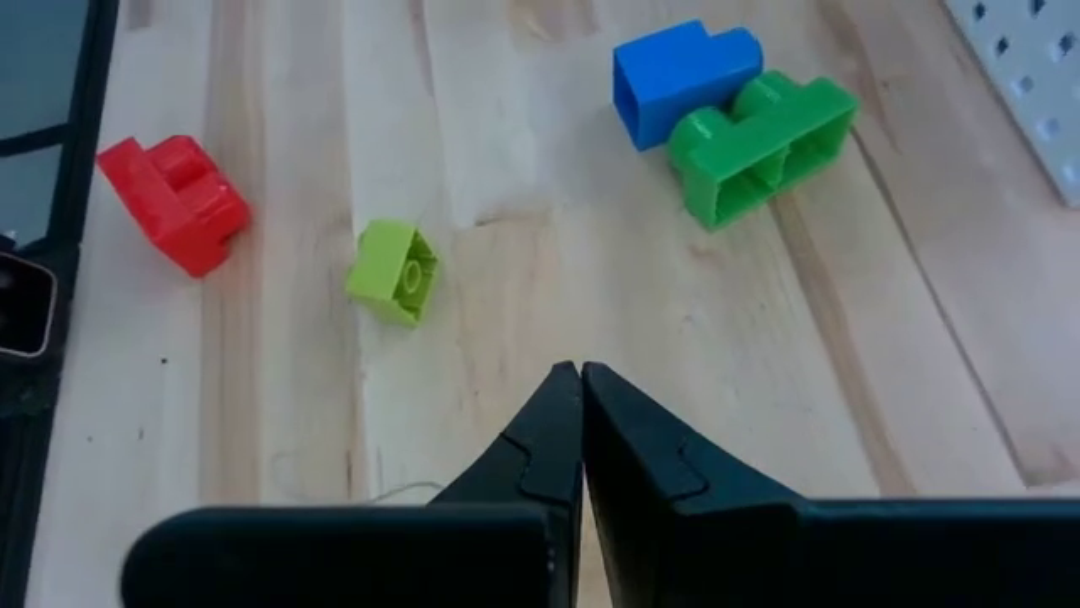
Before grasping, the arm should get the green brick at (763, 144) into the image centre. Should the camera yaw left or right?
right
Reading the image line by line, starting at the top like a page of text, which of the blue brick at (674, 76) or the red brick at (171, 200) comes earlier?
the blue brick
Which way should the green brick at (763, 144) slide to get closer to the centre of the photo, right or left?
left
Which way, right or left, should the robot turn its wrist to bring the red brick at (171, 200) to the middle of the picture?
left
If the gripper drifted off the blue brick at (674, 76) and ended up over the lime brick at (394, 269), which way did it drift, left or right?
left
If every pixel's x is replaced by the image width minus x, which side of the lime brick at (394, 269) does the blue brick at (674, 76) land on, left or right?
left
